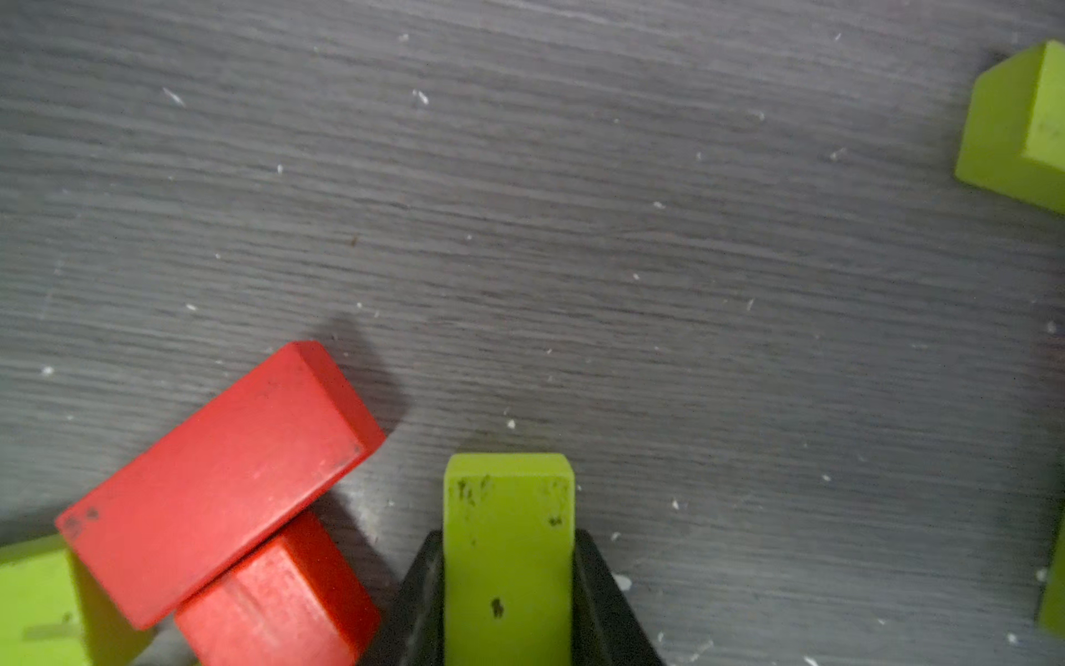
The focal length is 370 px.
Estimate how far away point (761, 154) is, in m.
0.10
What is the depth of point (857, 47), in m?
0.10
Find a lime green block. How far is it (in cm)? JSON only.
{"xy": [508, 493], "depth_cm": 8.1}
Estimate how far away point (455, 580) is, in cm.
8.0
